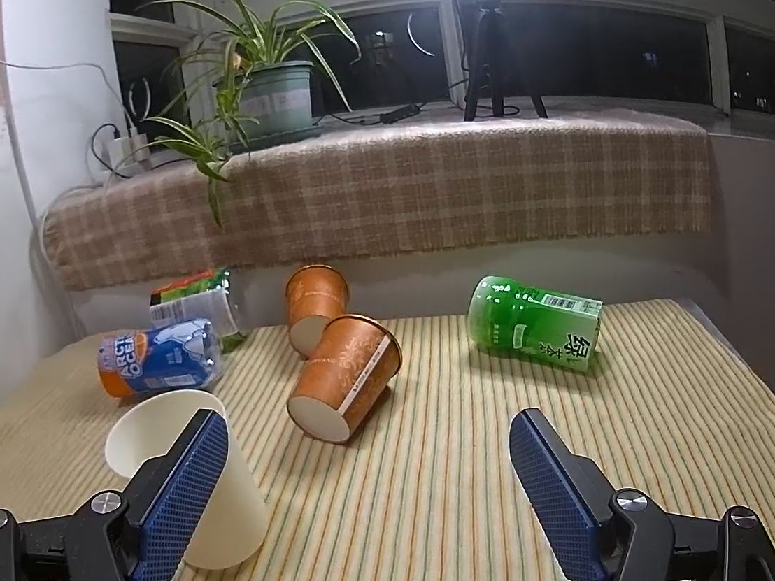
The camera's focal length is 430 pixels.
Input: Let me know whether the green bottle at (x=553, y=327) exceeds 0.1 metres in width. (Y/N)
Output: N
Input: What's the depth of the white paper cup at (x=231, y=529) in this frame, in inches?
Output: about 8.2 inches
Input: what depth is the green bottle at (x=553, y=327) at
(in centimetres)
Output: about 33.5 centimetres
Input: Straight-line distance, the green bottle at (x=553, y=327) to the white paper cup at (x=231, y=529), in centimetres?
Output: about 28.3 centimetres
